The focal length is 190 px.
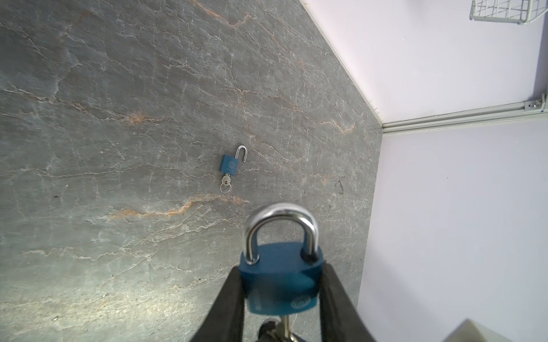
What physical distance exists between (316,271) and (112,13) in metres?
0.30

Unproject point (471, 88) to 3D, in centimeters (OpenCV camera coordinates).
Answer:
(54.1, -20.9, 53.7)

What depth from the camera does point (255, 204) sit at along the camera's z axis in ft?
1.09

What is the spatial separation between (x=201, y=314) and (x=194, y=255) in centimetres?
8.1

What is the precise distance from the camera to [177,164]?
24.9 centimetres

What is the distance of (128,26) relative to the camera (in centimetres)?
21.4

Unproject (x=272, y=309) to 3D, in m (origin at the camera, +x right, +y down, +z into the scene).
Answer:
(-0.002, 0.057, 0.083)

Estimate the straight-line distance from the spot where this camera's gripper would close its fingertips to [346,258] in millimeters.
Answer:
532

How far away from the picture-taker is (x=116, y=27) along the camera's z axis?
20.7 cm

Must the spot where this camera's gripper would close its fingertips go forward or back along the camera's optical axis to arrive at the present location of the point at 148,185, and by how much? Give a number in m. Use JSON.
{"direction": "forward", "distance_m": 0.133}

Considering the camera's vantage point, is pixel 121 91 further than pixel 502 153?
No

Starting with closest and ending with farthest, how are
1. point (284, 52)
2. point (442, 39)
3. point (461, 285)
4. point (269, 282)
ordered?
point (269, 282), point (284, 52), point (442, 39), point (461, 285)

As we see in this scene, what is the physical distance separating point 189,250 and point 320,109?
380 mm

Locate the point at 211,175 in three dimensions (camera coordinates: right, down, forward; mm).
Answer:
(-96, 9, 279)

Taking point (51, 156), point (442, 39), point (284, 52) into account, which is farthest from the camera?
point (442, 39)

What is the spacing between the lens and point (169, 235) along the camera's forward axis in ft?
0.79

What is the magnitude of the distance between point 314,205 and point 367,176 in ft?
0.99

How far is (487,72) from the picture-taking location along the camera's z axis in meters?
0.48

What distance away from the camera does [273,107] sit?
35.9cm

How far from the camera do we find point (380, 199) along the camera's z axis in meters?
0.68

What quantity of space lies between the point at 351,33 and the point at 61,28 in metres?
0.53

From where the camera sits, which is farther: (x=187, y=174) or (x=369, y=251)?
(x=369, y=251)

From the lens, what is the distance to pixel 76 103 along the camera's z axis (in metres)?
0.19

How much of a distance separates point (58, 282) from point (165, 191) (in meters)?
0.11

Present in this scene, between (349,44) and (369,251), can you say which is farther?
(369,251)

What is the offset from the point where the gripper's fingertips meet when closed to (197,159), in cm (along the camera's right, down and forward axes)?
(-11.0, -6.3, 17.1)

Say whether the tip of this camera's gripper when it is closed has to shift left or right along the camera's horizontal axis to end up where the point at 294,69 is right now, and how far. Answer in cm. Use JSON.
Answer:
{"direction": "right", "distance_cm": 3.5}
